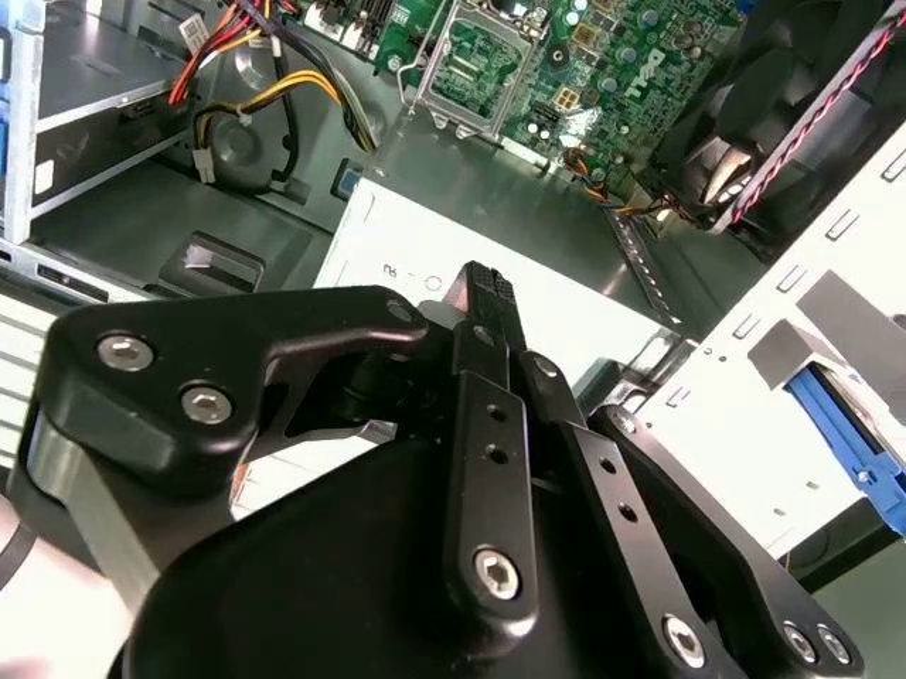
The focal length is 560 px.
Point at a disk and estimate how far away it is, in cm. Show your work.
Pixel: (848, 432)
Edge pixels: (841, 463), (878, 435)
Span in the image = √((878 − 841)² + (463 − 435)²) = 46 px
Real span ≈ 2.5 cm
Distance = focal length × real span / span in the image = 560 × 2.5 / 46 = 30.4 cm
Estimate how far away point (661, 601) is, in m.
0.069
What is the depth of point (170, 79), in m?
0.280
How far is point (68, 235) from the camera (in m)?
0.252
